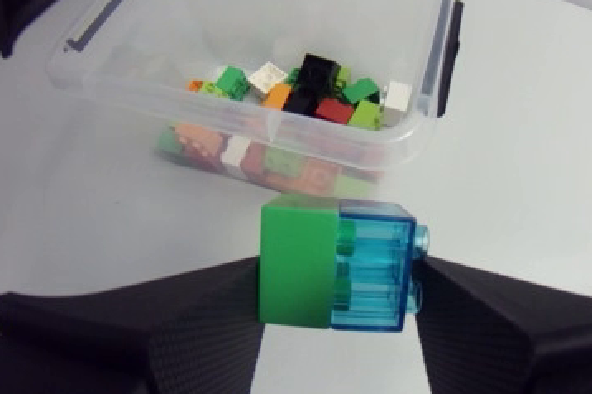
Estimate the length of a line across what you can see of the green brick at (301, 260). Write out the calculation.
Physical size ~ 2.3 cm
Edges: (259, 258), (335, 262)
Apparent size = sqrt((335 - 259)**2 + (262 - 258)**2) = 76 px
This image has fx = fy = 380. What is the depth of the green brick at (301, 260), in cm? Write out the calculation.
Distance from the camera = focal length * physical size / apparent size = 380 * 2.3 / 76 = 11.5 cm
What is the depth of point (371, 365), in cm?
27.5
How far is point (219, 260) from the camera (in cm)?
32.2
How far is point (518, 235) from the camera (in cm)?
31.5
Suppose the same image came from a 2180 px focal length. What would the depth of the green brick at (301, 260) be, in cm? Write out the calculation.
Distance from the camera = focal length * physical size / apparent size = 2180 * 2.3 / 76 = 66.0 cm
